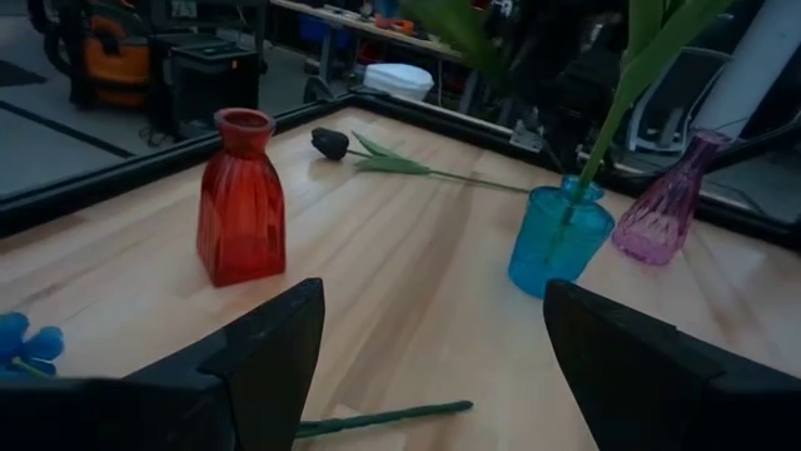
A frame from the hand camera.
1. Should a stitched panorama frame go on the left or right edge to reveal more space on the side of the gripper opposite the teal vase at pixel <552, 254>?
Left.
2. Suppose the image were accidentally flipped horizontally. Would the teal vase at pixel <552, 254> then show up to the right or left of the red vase at pixel <240, 223>?
Left.
